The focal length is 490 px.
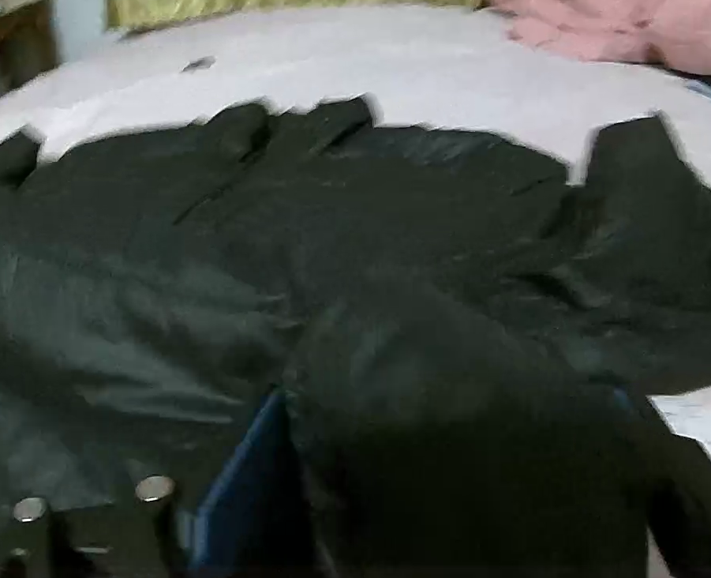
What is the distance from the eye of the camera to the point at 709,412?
18.2 centimetres

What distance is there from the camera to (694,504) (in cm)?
6.2

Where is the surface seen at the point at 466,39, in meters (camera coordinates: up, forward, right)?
(0.458, 0.794, 0.190)

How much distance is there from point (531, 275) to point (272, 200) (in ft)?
0.647

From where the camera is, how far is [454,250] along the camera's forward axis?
0.284 metres

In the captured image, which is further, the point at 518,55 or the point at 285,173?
the point at 518,55

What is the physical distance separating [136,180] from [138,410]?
0.849 ft

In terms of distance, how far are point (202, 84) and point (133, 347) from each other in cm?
57.1

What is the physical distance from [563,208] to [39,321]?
0.334m

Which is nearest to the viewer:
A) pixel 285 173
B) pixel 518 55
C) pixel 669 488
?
pixel 669 488

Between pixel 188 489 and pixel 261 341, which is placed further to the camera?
pixel 261 341

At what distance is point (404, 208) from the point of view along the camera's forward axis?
32.4 centimetres

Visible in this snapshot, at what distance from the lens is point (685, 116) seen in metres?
0.485

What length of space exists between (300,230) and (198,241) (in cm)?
6.9

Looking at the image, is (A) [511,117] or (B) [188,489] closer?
(B) [188,489]

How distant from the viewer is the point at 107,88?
2.417 ft

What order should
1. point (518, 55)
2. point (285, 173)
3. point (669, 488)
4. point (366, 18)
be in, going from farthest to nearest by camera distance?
point (366, 18) → point (518, 55) → point (285, 173) → point (669, 488)

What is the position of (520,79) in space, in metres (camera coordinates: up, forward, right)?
(0.290, 0.598, 0.220)

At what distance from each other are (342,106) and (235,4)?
98.1 centimetres

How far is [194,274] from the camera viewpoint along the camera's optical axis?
0.276 metres

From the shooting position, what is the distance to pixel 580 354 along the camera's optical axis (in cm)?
19.9

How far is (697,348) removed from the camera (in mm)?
187

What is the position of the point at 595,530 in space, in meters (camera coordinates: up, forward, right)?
(-0.050, 0.080, 0.045)
